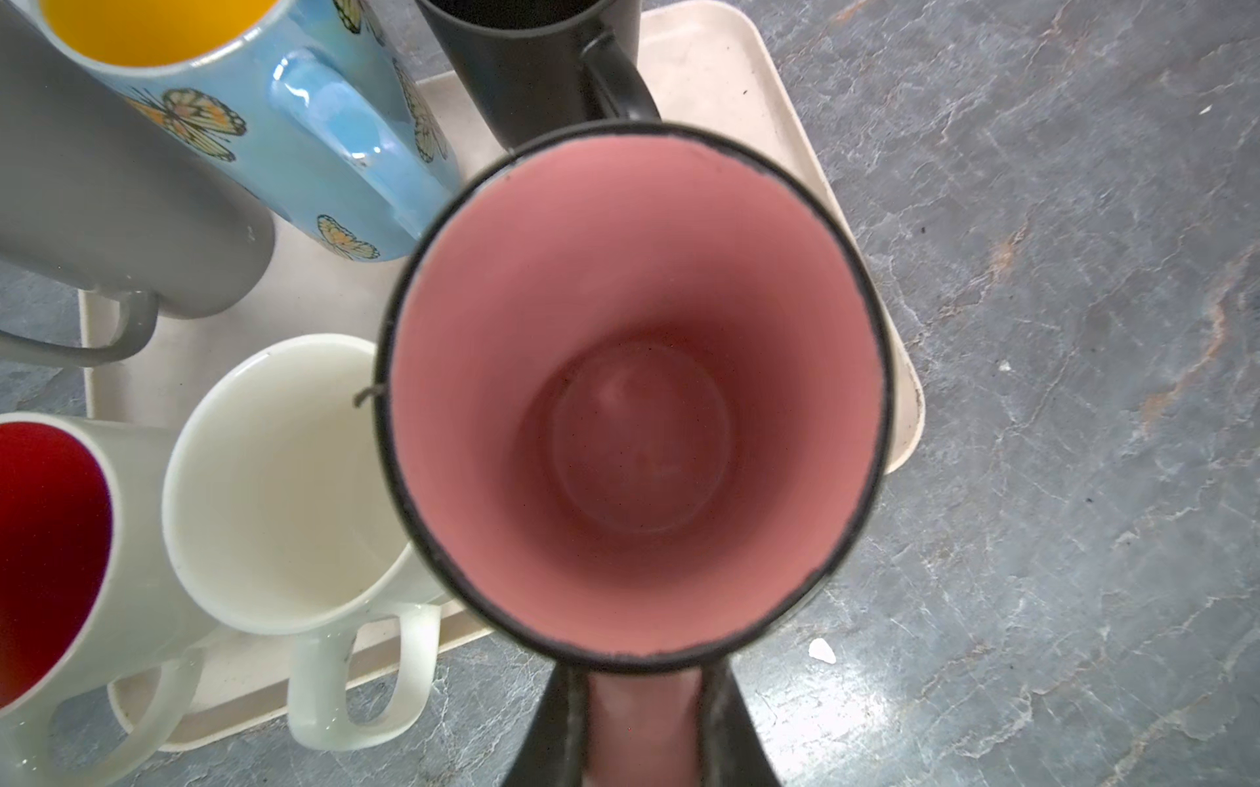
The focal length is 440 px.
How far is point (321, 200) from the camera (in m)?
0.18
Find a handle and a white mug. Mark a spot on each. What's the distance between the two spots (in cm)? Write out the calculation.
Handle: pixel (321, 725), depth ~ 12.7 cm
White mug: pixel (247, 536), depth ~ 13.7 cm
Offset in the image plane ~ 5.7 cm
Depth offset = 13.7 - 12.7 = 1.0 cm
Straight-line distance = sqrt(offset in the image plane**2 + depth offset**2) = sqrt(5.7**2 + 1.0**2) = 5.8 cm
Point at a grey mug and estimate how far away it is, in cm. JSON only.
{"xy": [128, 222], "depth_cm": 17.5}
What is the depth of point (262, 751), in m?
0.19
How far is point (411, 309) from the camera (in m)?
0.07
